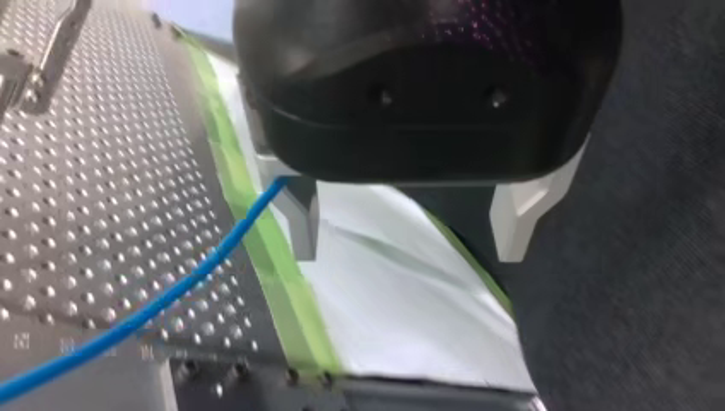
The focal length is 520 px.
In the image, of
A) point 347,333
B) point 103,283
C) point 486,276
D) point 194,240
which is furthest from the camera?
point 486,276

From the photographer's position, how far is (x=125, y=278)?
1.047ft

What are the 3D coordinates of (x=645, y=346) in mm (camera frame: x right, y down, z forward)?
(268, 121, 504)

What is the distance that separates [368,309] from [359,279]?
44 millimetres

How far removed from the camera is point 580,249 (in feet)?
2.164

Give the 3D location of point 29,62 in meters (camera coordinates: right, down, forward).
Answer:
(-0.129, -0.060, 0.198)

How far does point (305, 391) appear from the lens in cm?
33.6

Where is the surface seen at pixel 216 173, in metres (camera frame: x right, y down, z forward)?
(-0.147, -0.046, 0.502)

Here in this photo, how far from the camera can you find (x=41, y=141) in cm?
37.6

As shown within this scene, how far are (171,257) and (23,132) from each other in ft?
0.463

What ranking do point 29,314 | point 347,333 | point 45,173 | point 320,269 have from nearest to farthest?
point 29,314, point 45,173, point 347,333, point 320,269

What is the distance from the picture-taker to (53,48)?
19.7cm

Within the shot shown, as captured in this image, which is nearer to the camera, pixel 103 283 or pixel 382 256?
pixel 103 283

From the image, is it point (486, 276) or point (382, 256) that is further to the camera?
point (486, 276)

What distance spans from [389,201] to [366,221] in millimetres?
178

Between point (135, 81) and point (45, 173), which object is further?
point (135, 81)

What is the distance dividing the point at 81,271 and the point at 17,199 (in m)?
0.064

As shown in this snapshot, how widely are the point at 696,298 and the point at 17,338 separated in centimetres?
52.5

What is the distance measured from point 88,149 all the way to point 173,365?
0.212 m

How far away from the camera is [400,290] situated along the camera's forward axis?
1.831 feet

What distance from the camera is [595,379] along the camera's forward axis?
534 mm

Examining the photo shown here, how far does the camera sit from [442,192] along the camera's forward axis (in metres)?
0.882

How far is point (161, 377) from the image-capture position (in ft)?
0.909
